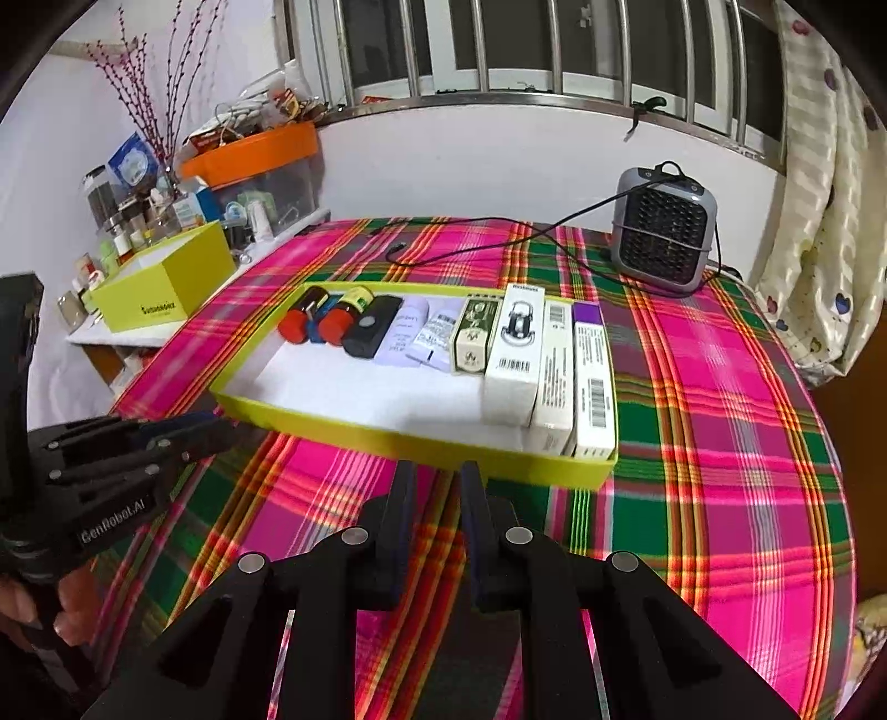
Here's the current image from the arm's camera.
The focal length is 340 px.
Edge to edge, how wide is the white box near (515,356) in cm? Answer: 3.0 cm
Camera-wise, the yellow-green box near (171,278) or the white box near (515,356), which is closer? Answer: The white box
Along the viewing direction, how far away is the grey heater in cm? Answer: 28.2 cm
